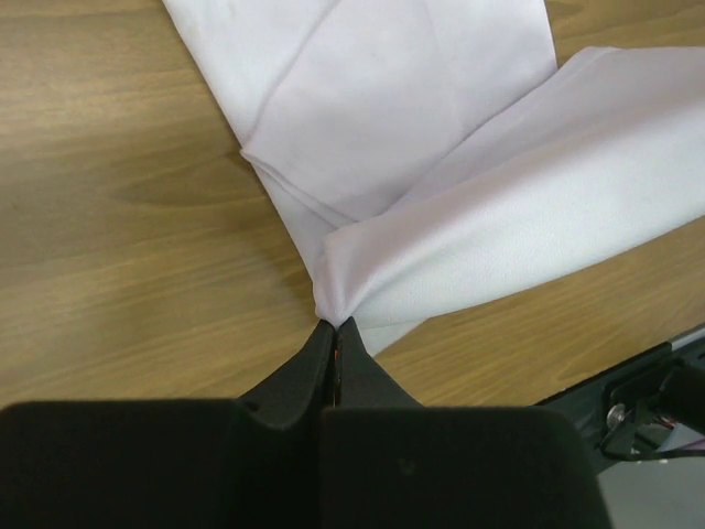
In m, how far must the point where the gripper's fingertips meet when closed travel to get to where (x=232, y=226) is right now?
0.117

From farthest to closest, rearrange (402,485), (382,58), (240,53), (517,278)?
(382,58)
(240,53)
(517,278)
(402,485)

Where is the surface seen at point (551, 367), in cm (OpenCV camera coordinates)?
(18.0, 9.0, 39.5)

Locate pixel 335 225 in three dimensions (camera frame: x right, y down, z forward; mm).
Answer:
(-12, -27, 264)

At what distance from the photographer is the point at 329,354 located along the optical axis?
0.354ft

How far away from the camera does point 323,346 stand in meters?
0.111

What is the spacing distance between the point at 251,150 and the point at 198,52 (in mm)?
51

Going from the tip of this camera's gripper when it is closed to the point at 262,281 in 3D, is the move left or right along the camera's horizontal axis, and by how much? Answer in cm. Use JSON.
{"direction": "left", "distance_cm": 4.8}

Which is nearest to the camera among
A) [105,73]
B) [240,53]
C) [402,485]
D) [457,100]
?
[402,485]

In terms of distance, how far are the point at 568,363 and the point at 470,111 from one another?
263mm

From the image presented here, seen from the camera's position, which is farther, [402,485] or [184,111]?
[184,111]

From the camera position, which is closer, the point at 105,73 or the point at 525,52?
the point at 105,73

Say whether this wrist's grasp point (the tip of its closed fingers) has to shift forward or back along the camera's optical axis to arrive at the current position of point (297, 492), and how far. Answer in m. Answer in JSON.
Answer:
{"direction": "back", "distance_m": 0.089}

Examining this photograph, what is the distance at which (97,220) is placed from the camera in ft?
0.690

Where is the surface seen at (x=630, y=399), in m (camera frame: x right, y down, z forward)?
(0.291, 0.137, 0.451)

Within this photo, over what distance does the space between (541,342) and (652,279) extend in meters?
0.151

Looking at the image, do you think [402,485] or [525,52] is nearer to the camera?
[402,485]

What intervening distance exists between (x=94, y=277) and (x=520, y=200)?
0.203 meters

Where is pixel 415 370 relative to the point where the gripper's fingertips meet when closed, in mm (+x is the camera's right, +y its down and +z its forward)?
(52, 58, 176)

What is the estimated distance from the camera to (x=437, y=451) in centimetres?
3.1

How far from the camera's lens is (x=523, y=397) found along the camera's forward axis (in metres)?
0.390

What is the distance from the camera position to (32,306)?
8.22 inches

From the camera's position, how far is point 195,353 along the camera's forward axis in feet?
0.819

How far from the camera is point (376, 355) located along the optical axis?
30.6 centimetres

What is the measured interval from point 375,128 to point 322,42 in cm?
5.4

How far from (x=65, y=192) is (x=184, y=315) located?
0.084 m

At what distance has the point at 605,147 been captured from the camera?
0.166 meters
